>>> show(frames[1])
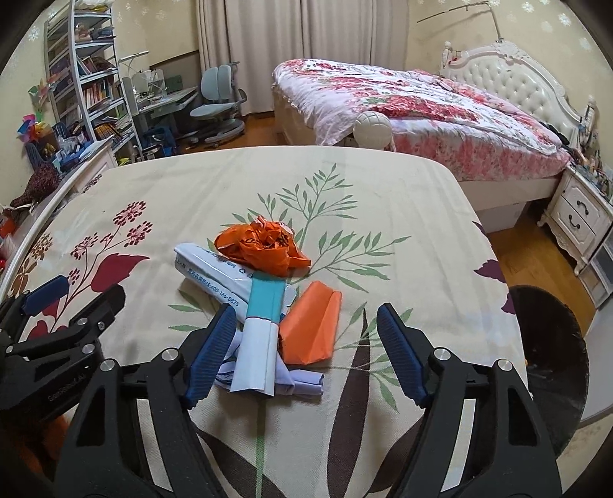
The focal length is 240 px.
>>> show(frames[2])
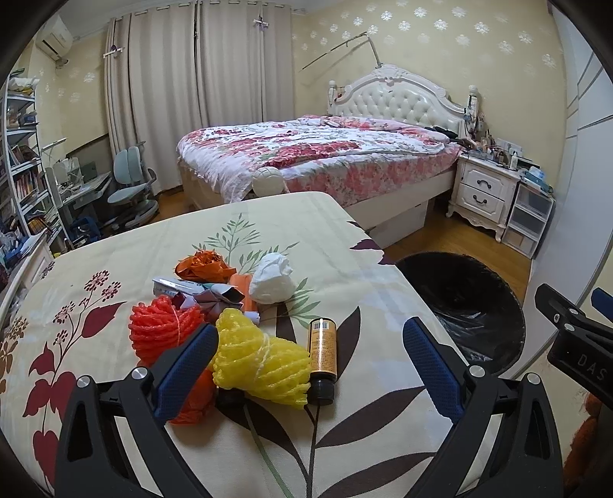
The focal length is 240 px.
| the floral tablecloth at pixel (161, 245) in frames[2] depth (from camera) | 13.4 inches. |
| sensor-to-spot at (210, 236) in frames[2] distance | 13.7 inches. |
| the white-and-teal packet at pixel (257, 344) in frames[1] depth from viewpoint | 4.5 inches. |
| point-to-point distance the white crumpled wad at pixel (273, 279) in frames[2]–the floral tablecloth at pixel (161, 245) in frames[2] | 10.1 inches. |
